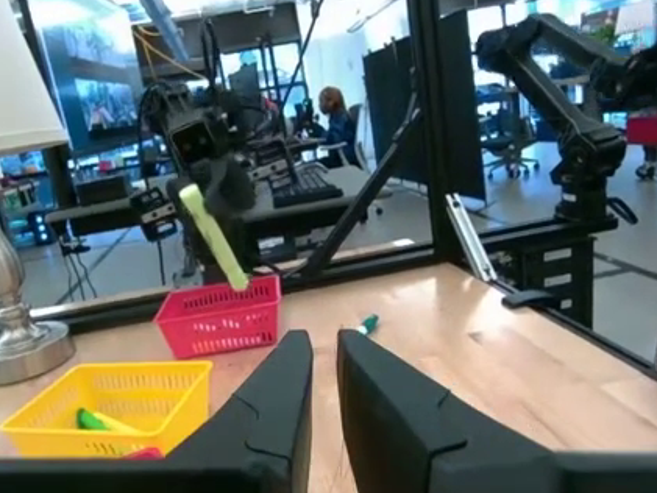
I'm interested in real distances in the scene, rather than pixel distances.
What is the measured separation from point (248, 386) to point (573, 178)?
0.902 metres

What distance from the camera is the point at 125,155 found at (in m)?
1.388

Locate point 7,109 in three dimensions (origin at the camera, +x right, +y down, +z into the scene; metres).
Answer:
(-0.362, -0.154, 0.531)

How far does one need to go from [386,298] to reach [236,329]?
222 millimetres

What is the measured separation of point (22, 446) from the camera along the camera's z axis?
38.6 cm

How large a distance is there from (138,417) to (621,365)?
452 millimetres

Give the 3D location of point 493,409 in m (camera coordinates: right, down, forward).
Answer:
(0.137, 0.137, 0.438)

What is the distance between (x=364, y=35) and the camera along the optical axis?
15.349 ft

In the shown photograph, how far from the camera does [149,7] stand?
4.431 metres

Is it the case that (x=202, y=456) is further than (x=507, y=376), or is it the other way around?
(x=507, y=376)

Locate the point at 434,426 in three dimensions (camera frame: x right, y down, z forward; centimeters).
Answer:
(1.3, 2.3, 6.6)

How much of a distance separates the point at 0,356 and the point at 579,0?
5.732 meters

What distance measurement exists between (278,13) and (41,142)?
4.910 metres

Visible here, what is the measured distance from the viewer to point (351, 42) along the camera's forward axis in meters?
4.677

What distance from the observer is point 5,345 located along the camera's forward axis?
61.7 cm

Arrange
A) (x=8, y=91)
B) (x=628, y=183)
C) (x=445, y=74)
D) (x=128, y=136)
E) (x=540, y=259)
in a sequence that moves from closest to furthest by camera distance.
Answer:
(x=8, y=91) < (x=445, y=74) < (x=540, y=259) < (x=128, y=136) < (x=628, y=183)

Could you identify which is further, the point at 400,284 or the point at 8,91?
the point at 400,284

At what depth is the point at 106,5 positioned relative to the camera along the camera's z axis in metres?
1.469

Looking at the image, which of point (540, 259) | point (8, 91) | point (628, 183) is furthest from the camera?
point (628, 183)

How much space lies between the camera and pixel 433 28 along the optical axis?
74.8 centimetres

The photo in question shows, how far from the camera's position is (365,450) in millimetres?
84

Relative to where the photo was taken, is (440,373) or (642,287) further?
(642,287)

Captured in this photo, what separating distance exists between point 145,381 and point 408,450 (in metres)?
0.463
